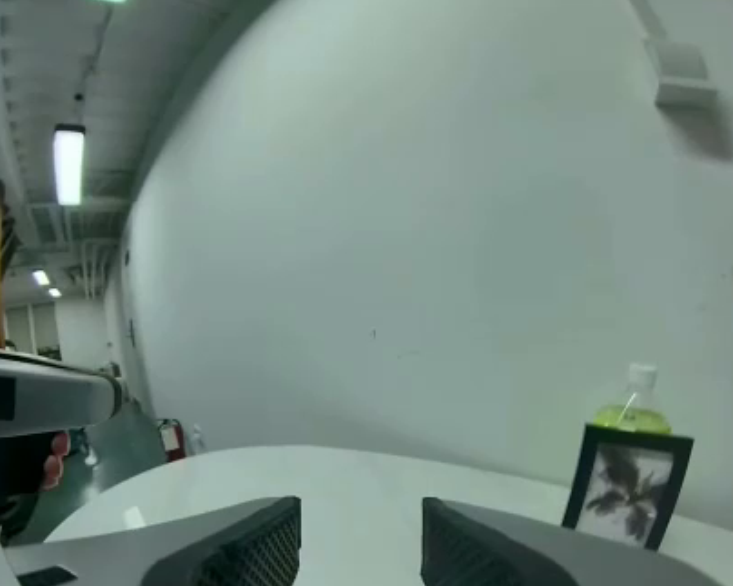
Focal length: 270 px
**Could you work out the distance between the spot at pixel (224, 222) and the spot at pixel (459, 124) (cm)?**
80.7 centimeters

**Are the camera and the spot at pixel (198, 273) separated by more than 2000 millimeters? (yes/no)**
no

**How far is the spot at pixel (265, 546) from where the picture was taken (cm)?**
5.8 centimeters

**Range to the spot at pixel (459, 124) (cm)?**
43.2 centimeters

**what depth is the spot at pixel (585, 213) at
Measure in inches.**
12.7 inches

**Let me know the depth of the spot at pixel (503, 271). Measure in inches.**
15.3 inches

